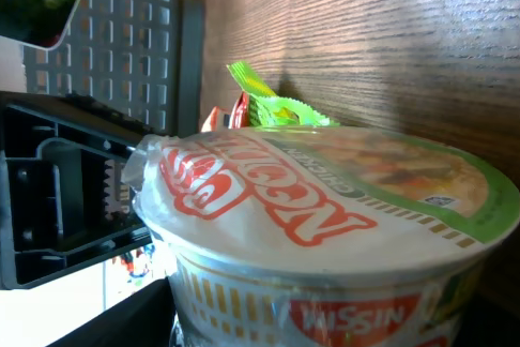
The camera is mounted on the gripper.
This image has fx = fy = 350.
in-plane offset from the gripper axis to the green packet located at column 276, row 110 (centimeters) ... left 1.9, up 2.0
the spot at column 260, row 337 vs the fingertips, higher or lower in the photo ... lower
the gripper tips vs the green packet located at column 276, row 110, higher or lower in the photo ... lower
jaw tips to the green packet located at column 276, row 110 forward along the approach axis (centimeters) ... 11.8
